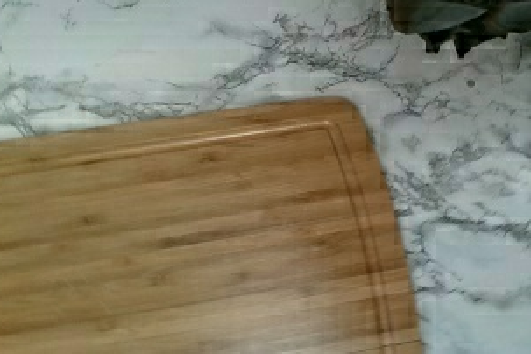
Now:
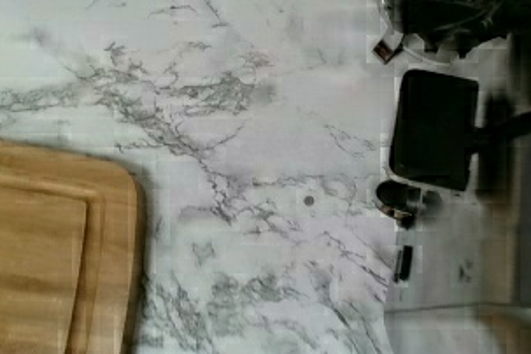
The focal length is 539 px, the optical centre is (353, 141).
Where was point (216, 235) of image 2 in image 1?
[416, 128]
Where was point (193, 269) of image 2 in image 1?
[410, 156]
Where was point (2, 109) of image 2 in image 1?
[220, 89]
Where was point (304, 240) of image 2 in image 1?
[479, 112]
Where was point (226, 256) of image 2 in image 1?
[429, 140]
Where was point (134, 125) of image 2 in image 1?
[321, 70]
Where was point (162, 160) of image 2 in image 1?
[353, 88]
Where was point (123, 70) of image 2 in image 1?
[294, 33]
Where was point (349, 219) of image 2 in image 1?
[505, 87]
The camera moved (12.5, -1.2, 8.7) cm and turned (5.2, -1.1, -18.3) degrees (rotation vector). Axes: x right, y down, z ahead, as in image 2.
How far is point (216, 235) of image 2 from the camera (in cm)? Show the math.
Match in image 1: (416, 128)
Lens distortion: small
Without the rotation = (416, 128) rotated by (-5.2, 1.1, 18.3) degrees = (420, 198)
Shift in x = 420 - 216 = 204 px
Pixels from centre = 420 - 353 = 67 px
Depth = (focal length * move right - pixels from centre * move ahead) / shift = (539 * 12.5 - 67 * 8.7) / 204 = (6737.5 - 582.9) / 204 = 6154.6 / 204 = 30.2 cm
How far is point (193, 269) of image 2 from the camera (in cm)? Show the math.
Match in image 1: (410, 156)
Lens distortion: small
Without the rotation = (410, 156) rotated by (-5.2, 1.1, 18.3) degrees = (405, 224)
Shift in x = 405 - 193 = 212 px
Pixels from centre = 405 - 353 = 52 px
Depth = (focal length * move right - pixels from centre * move ahead) / shift = (539 * 12.5 - 52 * 8.7) / 212 = (6737.5 - 452.4) / 212 = 6285.1 / 212 = 29.6 cm
